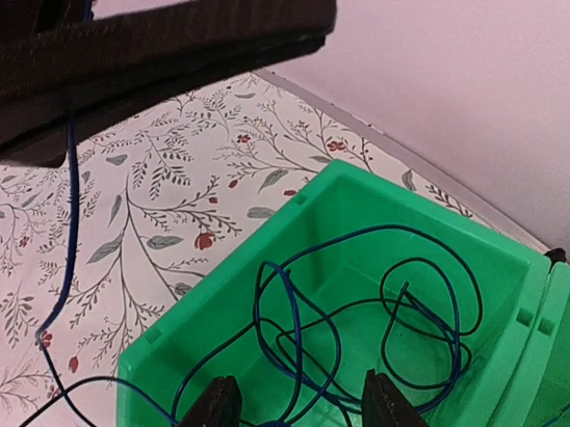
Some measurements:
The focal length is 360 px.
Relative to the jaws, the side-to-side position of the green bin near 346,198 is 2.6 cm to the right.
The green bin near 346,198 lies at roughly 18.0 cm from the camera.
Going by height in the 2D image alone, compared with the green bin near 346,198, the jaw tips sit lower.
